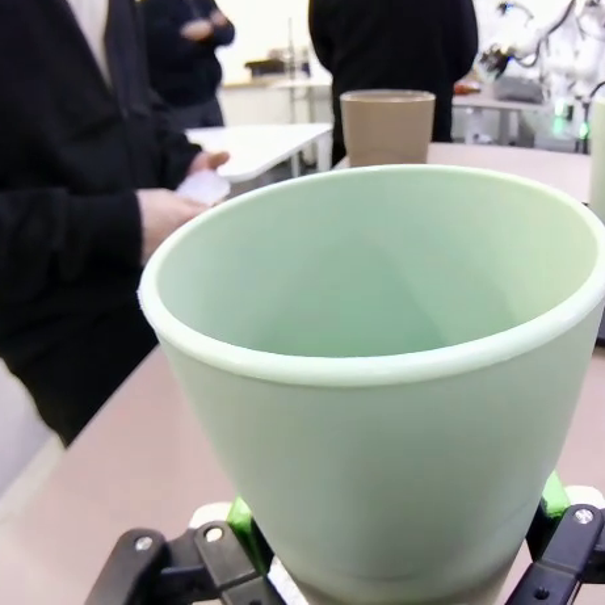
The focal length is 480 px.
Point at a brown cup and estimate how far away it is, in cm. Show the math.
Position in the image: (389, 125)
Endpoints: (342, 129), (431, 125)
Size in the image = sqrt((431 - 342)^2 + (129 - 125)^2) = 89 px
Physical size ≈ 8.1 cm
Depth = focal length * physical size / size in the image = 480 * 8.1 / 89 = 43.7 cm
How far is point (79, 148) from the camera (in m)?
0.422
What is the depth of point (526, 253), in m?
0.099
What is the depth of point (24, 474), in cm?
114.1
